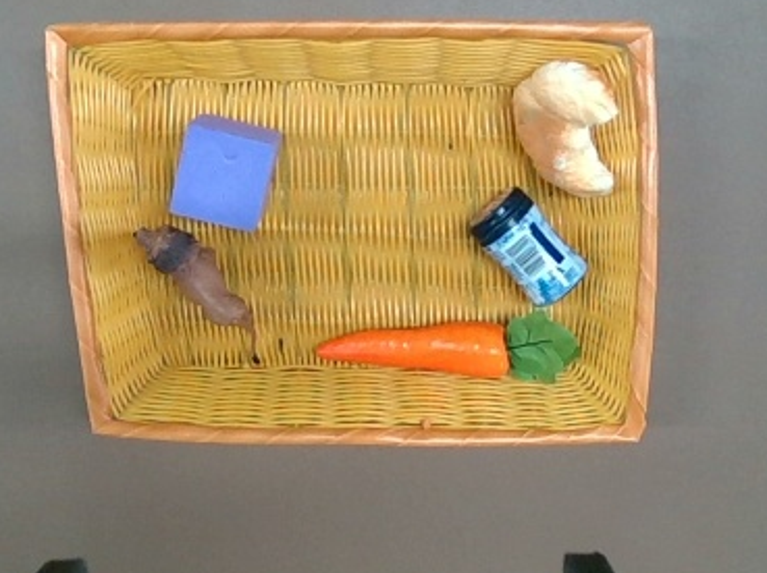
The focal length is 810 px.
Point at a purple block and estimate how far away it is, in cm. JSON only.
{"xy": [227, 156], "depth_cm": 52.7}
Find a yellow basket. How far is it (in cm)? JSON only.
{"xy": [389, 111], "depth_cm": 58.0}
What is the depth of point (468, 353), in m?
0.584
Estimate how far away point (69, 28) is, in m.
0.507
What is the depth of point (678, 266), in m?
0.600
